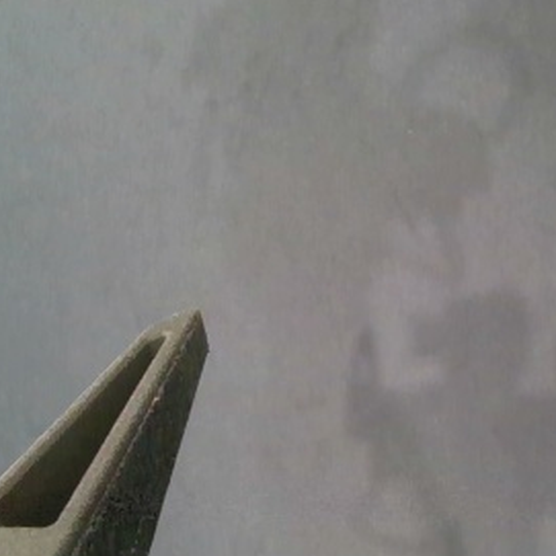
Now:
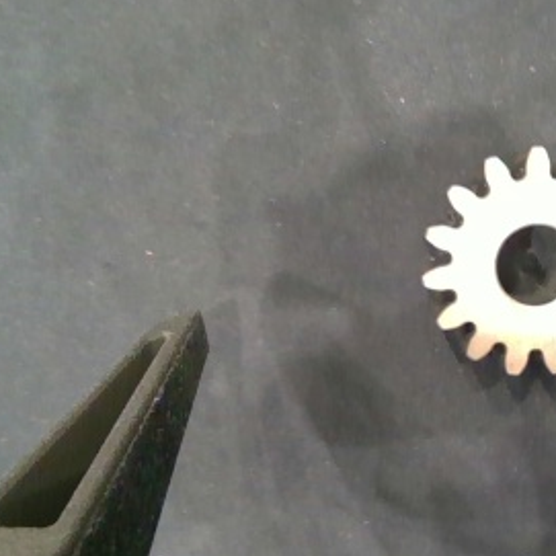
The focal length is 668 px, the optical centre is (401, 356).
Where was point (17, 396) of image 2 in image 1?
[476, 75]
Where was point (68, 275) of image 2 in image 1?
[511, 20]
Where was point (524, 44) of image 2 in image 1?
out of view
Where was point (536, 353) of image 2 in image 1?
out of view
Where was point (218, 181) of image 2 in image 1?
out of view
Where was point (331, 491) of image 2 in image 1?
out of view
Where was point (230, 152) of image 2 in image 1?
out of view
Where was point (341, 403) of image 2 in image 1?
out of view
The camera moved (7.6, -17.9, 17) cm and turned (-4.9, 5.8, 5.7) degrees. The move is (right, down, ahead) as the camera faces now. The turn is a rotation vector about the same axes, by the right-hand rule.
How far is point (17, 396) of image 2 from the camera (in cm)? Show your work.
In image 1: (476, 75)
Lens distortion: small
With the camera's turn undone = (476, 75) rotated by (4.9, -5.8, -5.7) degrees = (378, 4)
Parallax in y = 4 - 396 = -392 px
Pixels from centre = 4 - 356 = -352 px
Depth = (focal length · move down - pixels from centre · move ahead) / parallax = (668 · (-17.9) - (-352) · 17) / (-392) = (-11957.2 - (-5984)) / (-392) = -5973.2 / (-392) = 15.2 cm
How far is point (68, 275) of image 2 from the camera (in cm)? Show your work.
In image 1: (511, 20)
Lens distortion: small
With the camera's turn undone = (511, 20) rotated by (4.9, -5.8, -5.7) degrees = (408, -58)
Parallax in x = 408 - 68 = 340 px
Pixels from centre = 408 - 401 = 7 px
Depth = (focal length · move right - pixels from centre · move ahead) / parallax = (668 · 7.6 - 7 · 17) / 340 = (5076.8 - 119) / 340 = 4957.8 / 340 = 14.6 cm
